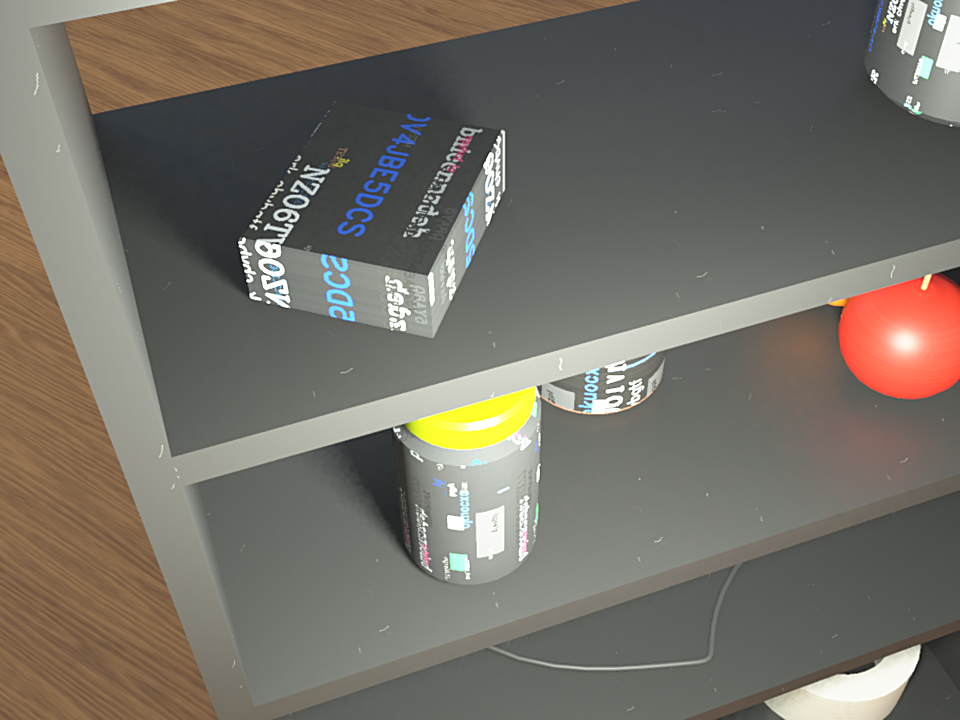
The actual distance between the jar at (471, 487) and the box at (376, 218) is close to 122 mm.
The actual distance between the point at (334, 448) and the point at (585, 156) is close to 200 mm.
The actual distance between the point at (332, 222) and the point at (639, 530) is close to 225 mm.
